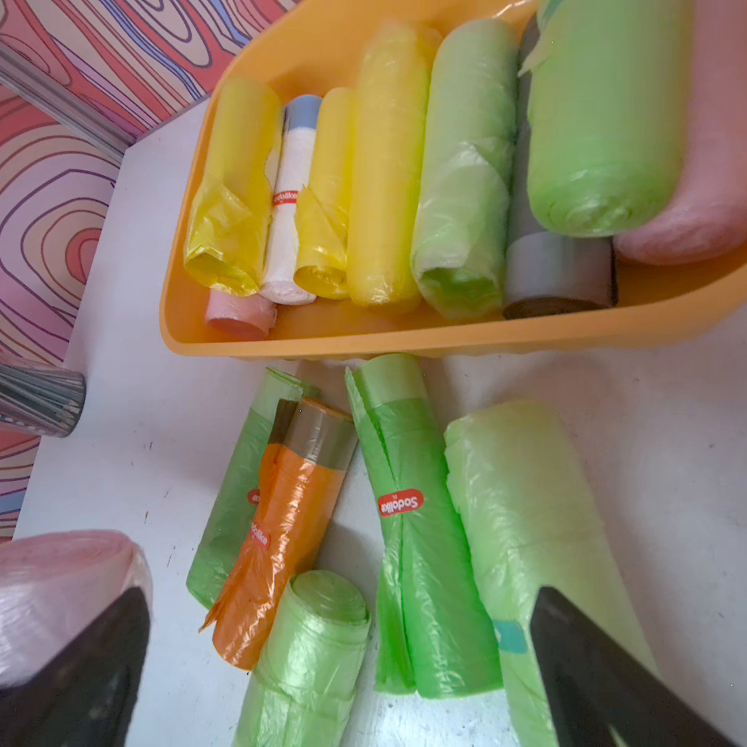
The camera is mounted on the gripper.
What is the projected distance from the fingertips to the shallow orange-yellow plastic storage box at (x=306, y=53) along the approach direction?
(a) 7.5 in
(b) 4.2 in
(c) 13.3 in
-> c
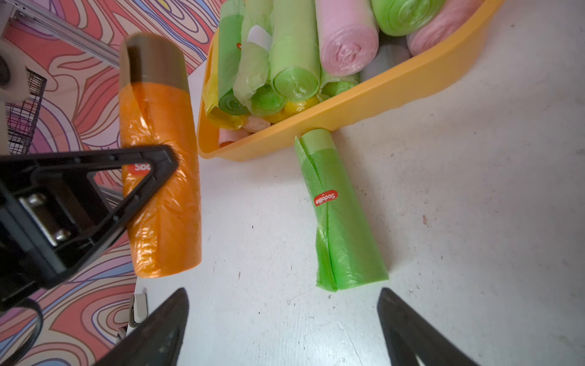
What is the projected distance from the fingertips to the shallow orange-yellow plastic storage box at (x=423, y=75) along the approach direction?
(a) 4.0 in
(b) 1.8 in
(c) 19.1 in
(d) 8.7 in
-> a
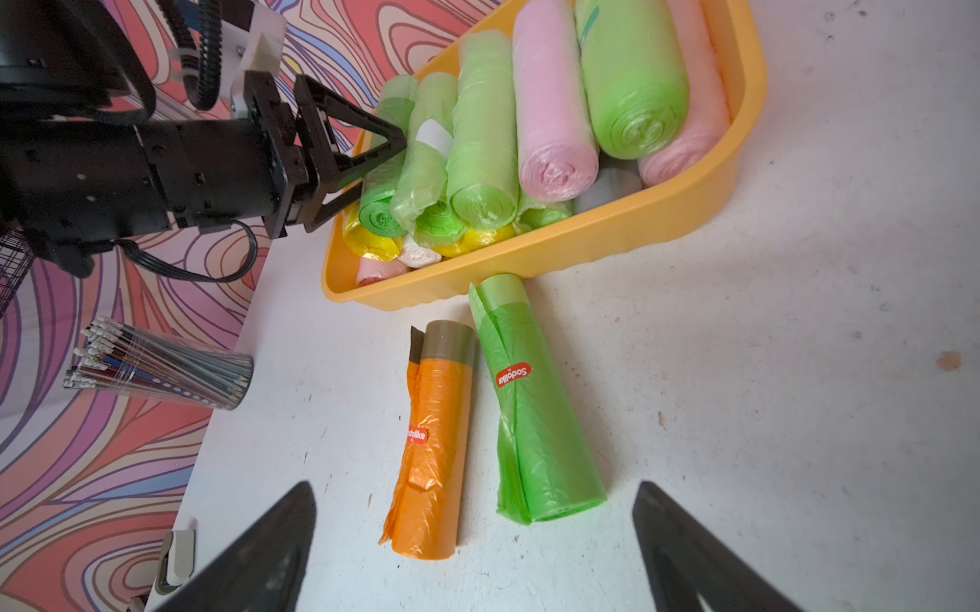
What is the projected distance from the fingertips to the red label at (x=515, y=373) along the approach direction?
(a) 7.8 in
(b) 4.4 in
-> b
